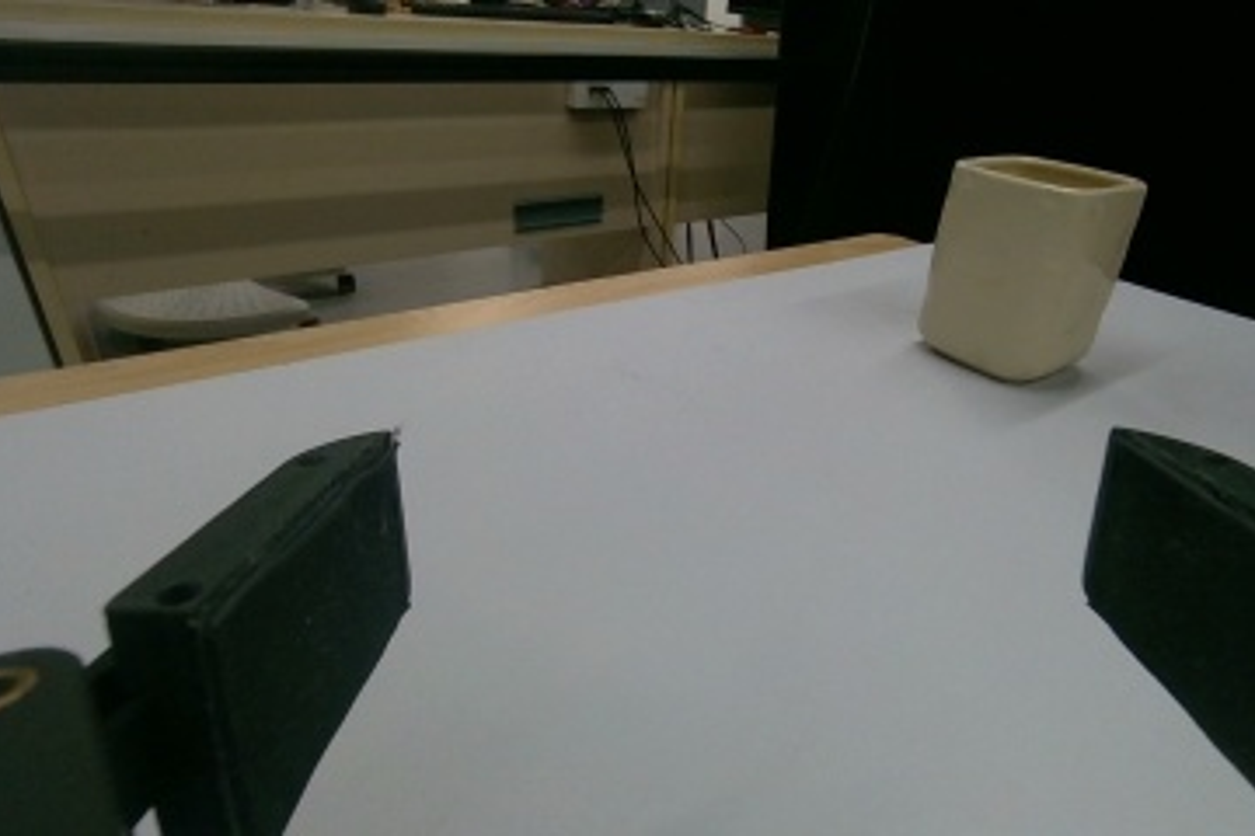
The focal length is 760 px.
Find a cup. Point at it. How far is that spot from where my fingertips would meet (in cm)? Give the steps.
Where the fingertips would meet: at (727, 468), depth ≈ 11.4 cm
Cup: at (1040, 217), depth ≈ 37.6 cm
Forward = object depth − fingertip depth = 37.6 − 11.4 = 26.2 cm
Right of the fingertips ≈ 17.9 cm
Down from the fingertips ≈ -10.8 cm
Distance = √(forward² + right² + down²) = √(26.2² + 17.9² + (-10.8)²) = 33.5 cm
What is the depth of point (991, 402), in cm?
40.2
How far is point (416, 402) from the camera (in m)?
0.364
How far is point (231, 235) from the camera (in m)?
1.279
